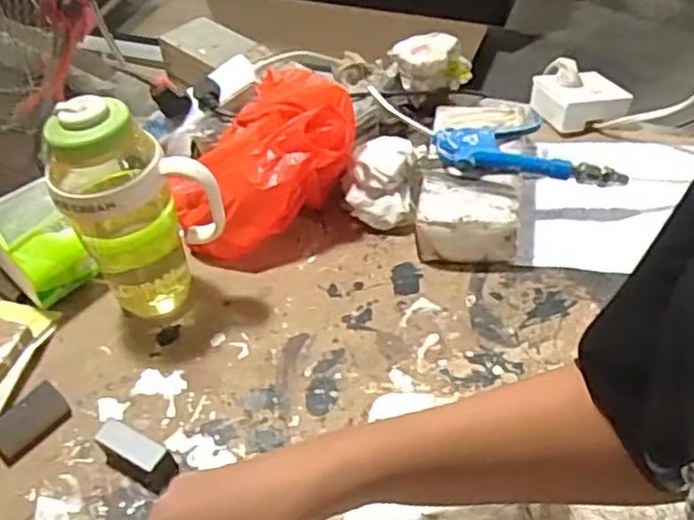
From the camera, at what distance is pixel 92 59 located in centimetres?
93.8

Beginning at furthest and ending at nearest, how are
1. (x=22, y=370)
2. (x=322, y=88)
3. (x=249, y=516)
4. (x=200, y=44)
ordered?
(x=200, y=44)
(x=322, y=88)
(x=22, y=370)
(x=249, y=516)

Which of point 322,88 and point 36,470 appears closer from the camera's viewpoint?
point 36,470

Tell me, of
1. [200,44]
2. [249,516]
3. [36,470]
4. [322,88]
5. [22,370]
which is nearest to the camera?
[249,516]

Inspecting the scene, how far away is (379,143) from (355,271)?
0.475 feet

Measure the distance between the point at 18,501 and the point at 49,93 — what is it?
400 millimetres

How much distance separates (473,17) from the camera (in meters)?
2.089

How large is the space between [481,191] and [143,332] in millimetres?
364

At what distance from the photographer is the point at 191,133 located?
2.586 feet

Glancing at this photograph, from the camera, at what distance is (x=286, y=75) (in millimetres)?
726

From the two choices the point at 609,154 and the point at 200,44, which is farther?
the point at 200,44

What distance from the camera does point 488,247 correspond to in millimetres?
678

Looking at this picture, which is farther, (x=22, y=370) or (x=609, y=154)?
(x=609, y=154)

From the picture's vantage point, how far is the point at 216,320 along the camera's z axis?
68.8cm

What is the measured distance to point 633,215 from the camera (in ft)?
2.324

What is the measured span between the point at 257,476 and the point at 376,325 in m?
0.317

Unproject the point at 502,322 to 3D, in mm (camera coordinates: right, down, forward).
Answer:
(143, 58, 645)

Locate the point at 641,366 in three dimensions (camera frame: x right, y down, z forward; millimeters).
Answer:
(135, 49, 323)

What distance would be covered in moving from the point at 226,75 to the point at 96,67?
24.0cm

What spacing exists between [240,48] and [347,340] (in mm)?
452

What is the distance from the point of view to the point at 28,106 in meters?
0.718

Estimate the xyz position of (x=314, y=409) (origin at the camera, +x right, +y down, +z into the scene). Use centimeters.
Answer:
(-2.9, 13.2, 60.9)

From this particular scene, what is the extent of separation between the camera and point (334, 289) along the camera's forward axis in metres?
0.699
